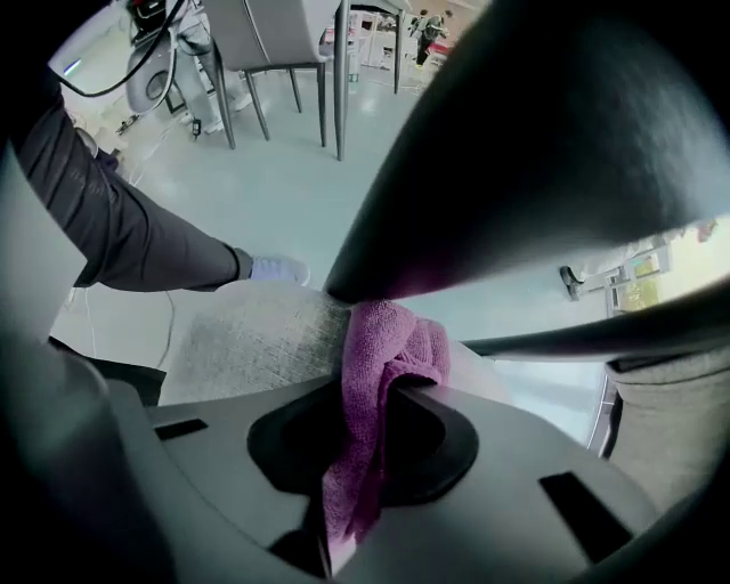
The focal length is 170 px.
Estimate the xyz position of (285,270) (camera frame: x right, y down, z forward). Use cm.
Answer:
(-24.8, -5.3, 48.2)

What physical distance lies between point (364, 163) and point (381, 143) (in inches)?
8.58

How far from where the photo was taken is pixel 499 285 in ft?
2.165

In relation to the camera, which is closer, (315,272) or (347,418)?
(347,418)

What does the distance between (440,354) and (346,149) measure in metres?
0.947

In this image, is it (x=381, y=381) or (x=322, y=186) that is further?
(x=322, y=186)

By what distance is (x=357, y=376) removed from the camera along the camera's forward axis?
7.9 centimetres

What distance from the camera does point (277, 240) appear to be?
0.563 m

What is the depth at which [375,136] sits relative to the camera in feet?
2.472

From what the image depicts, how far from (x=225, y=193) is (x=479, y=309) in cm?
119.5

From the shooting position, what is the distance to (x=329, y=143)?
0.690 metres

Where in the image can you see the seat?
[245,337]

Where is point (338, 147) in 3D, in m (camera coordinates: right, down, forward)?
(-0.131, -0.613, 0.613)

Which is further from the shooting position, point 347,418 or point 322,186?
point 322,186

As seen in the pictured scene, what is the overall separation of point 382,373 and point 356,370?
1.4 cm

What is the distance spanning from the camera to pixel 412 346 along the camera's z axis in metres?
0.097

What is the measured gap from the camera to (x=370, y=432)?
0.232 feet

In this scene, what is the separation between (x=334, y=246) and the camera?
0.590 metres
